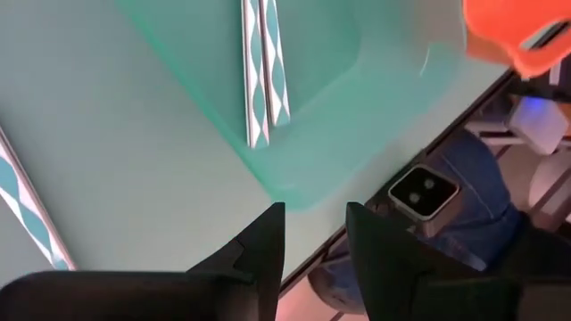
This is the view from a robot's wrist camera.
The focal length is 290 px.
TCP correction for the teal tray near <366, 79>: right 4.9 cm, up 4.0 cm
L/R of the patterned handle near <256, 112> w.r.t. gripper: left
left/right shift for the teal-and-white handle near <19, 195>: left 13.8 cm
